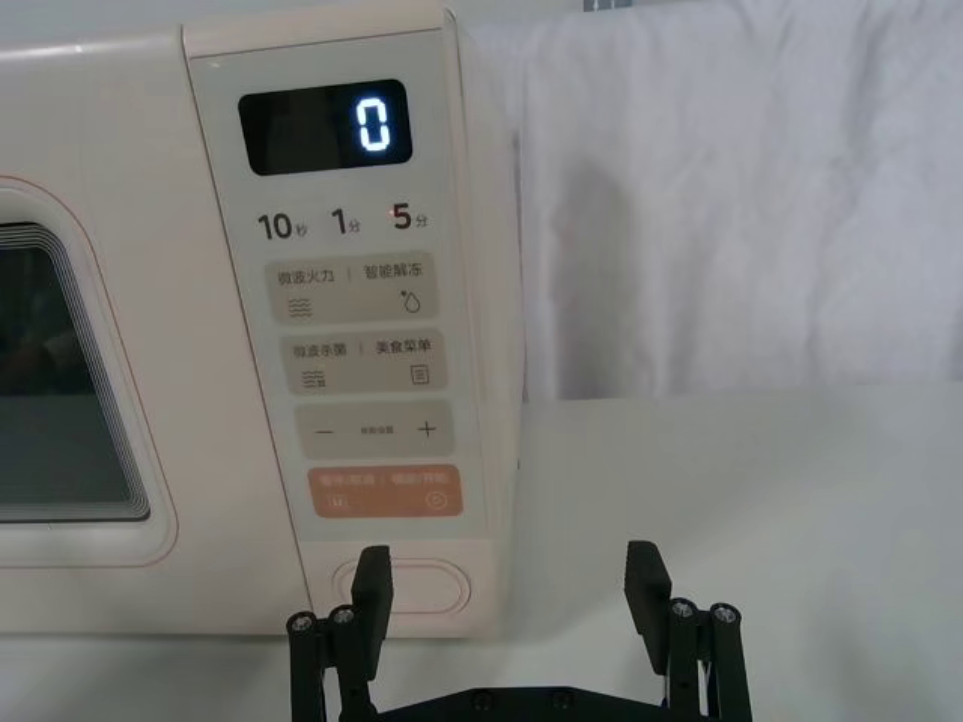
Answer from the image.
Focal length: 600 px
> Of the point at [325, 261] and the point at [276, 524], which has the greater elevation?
point at [325, 261]
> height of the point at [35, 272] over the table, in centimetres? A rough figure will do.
18
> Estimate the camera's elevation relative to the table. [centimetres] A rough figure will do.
22
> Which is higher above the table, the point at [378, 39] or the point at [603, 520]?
point at [378, 39]
